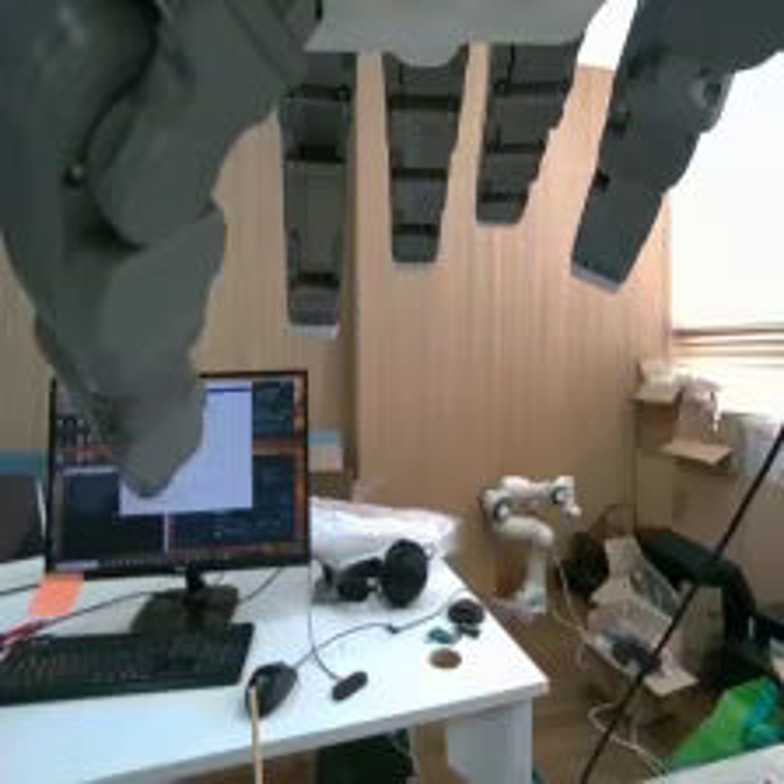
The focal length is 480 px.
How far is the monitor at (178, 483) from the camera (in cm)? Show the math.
Physical span ≈ 52.8 cm
Edge pixels: (52, 486), (307, 481)
Span in pixels = √((307 − 52)² + (486 − 481)²) = 255 px
Depth = focal length × physical span / span in pixels = 480 × 52.8 / 255 = 99.4 cm
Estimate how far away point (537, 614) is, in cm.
267.7
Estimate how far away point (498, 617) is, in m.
2.713
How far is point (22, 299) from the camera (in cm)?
233.5
